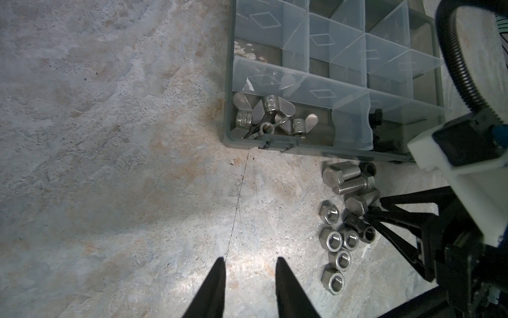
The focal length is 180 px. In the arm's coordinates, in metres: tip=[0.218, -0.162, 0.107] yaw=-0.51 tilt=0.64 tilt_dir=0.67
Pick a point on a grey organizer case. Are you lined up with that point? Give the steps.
Grey organizer case: pixel (228, 110)
Where the gripper would land if lowered straight down: (221, 225)
Gap right in the image ~ -0.002 m
Gap up in the image ~ 0.101 m
Image right, in the arm's axes = (cos(yaw), sin(yaw)) = (cos(-0.51), sin(-0.51)) = (0.873, -0.488)
Image up, in the arm's axes = (-sin(yaw), cos(yaw)) = (0.488, 0.873)
Move = gap right * image right + gap up * image up = -0.002 * (0.873, -0.488) + 0.101 * (0.488, 0.873) = (0.048, 0.089) m
Goal = tip + move = (0.218, -0.162) + (0.048, 0.089) = (0.266, -0.073) m
Distance to move = sqrt(0.048**2 + 0.089**2) = 0.101 m
Lined up (within 0.02 m)? 0.101 >= 0.02, so no
